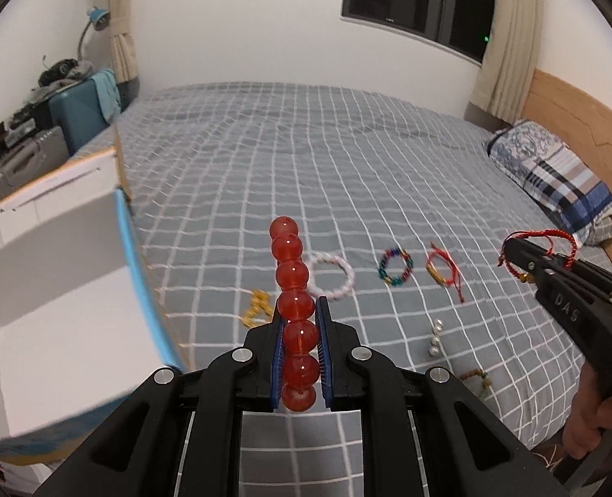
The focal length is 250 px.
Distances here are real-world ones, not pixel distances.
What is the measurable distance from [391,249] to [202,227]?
29.4cm

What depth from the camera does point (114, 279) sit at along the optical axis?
27.5 centimetres

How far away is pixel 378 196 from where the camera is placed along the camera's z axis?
0.496 metres

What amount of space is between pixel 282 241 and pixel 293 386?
64 mm

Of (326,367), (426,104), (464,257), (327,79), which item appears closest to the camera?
(326,367)

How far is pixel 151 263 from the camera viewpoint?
12.04 inches

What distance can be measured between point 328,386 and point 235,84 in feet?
3.897

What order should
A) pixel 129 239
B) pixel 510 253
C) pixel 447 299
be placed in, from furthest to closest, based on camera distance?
pixel 447 299
pixel 129 239
pixel 510 253

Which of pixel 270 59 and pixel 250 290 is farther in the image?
pixel 270 59

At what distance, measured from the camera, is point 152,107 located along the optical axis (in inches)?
30.48

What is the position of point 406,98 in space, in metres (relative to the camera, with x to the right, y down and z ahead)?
(0.507, -0.749, 1.038)

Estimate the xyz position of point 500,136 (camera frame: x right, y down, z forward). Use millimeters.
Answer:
(887, -506, 815)

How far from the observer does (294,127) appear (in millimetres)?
752

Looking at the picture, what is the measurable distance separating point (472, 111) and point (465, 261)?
1226mm

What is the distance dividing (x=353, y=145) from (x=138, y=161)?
1.999 feet

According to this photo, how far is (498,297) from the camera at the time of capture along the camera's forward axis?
333mm

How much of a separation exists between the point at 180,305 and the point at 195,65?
3.723ft

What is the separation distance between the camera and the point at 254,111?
80.1 centimetres

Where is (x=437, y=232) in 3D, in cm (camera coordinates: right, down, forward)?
(24.5, -2.9, 43.0)

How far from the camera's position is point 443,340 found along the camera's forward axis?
276 mm

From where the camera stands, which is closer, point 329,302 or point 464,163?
point 329,302

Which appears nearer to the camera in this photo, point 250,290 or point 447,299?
point 250,290

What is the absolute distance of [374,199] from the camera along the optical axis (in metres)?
0.489
